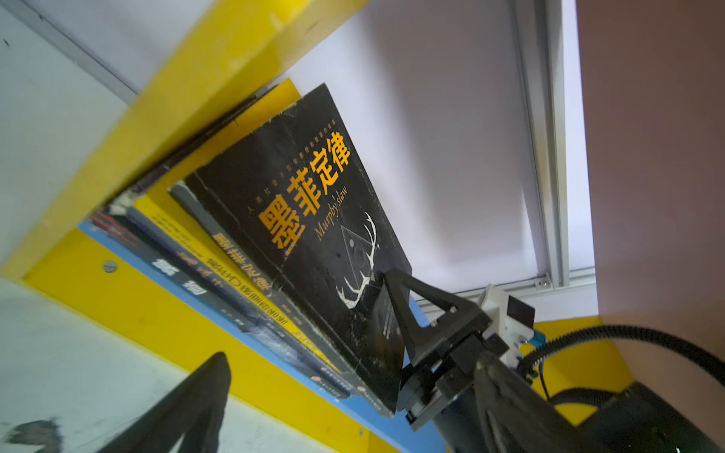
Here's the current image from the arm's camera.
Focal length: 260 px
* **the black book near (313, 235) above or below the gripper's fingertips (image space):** Above
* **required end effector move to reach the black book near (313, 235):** 3 centimetres left / 1 centimetre up / 9 centimetres forward
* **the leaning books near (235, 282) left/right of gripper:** Left
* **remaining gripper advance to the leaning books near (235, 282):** 5 centimetres
